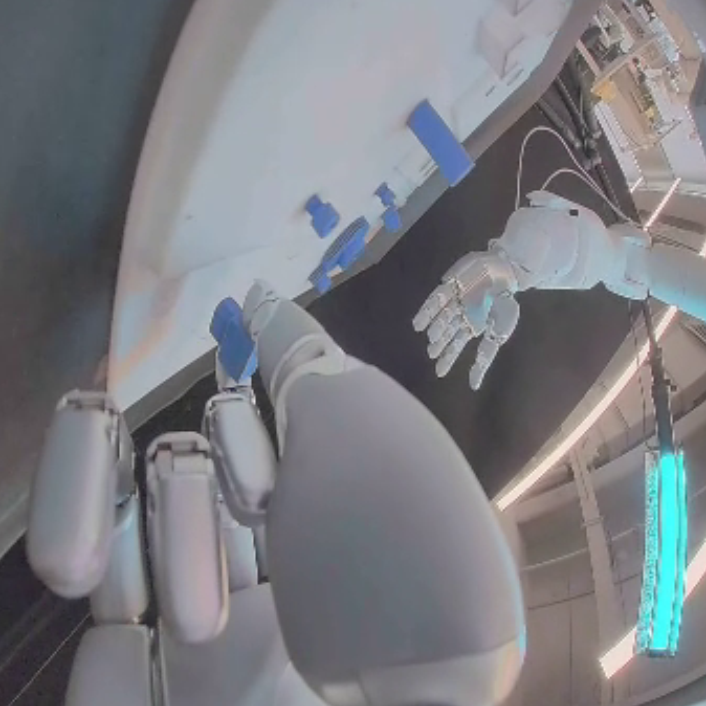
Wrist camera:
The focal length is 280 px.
[request] Point (143, 367) vs point (221, 185): is the first one nearer the camera? Return a boolean.
[reply] False
[request] Which sits further from the lens, point (526, 399) or point (359, 174)?
[reply] Point (526, 399)
[request] Between point (168, 302) and point (501, 403), which is nearer the lens?
[reply] Point (168, 302)
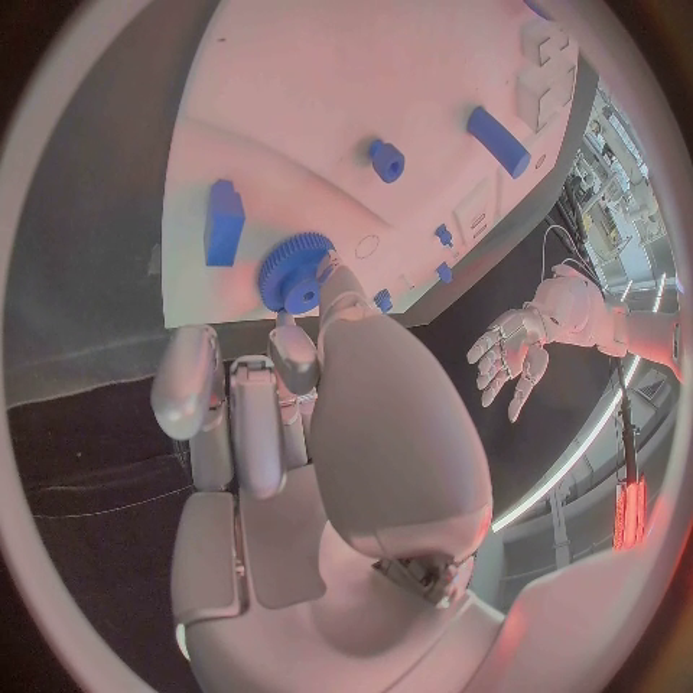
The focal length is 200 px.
[request] Point (390, 267) vs point (429, 259): is the first one nearer the camera? Return a boolean.
[reply] True
[request] Which sits further from the lens, point (442, 273) or point (325, 155)?
[reply] Point (442, 273)
[request] Between point (262, 205) and point (365, 212), which is nearer the lens?
[reply] Point (262, 205)
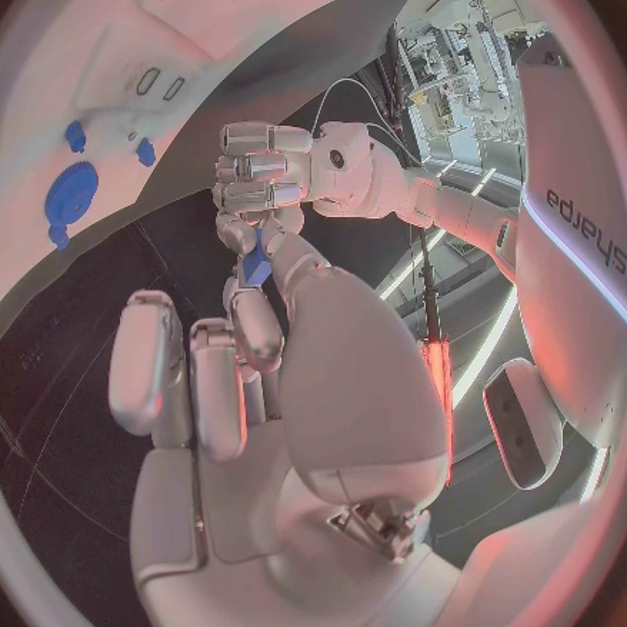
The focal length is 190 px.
[request] Point (167, 133) vs point (444, 360): is the first one nearer the camera? Return a boolean.
[reply] True
[request] Which sits further from the lens, point (293, 107) or point (449, 319)?
[reply] Point (449, 319)
[request] Between point (144, 240) and point (183, 150), which is nearer the lens?
[reply] Point (183, 150)
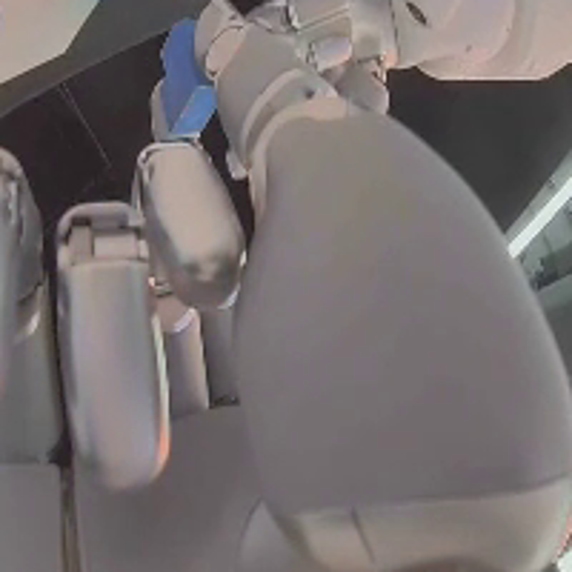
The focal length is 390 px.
[request] Point (407, 90) vs point (567, 261): is the first one nearer the camera? Return a boolean.
[reply] True
[request] Which sits further from the lens, point (553, 238) or point (58, 127)?
[reply] Point (553, 238)
[request] Between point (487, 178) and point (104, 112), which is nearer the lens?
[reply] Point (104, 112)
